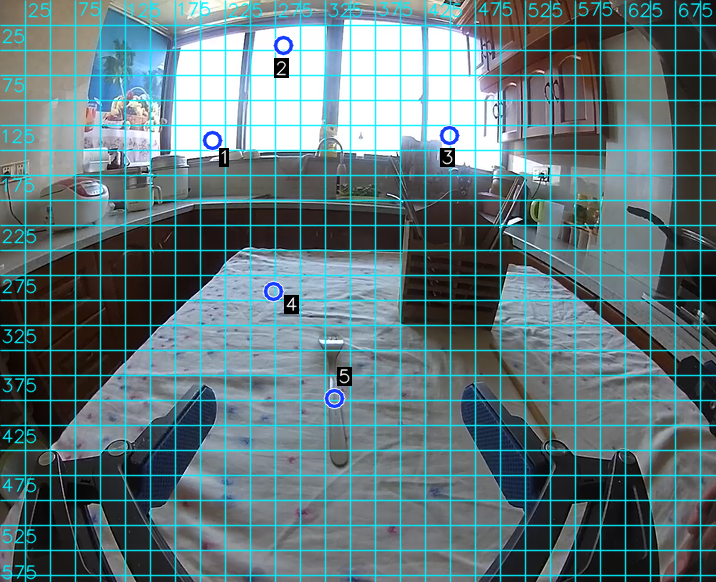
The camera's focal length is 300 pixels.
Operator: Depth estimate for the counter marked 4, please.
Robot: 47.1 centimetres.
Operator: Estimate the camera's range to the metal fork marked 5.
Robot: 25.8 centimetres.
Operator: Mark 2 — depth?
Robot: 164.3 centimetres.
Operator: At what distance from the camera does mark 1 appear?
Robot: 188.5 centimetres.
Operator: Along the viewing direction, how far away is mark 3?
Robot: 189.5 centimetres.
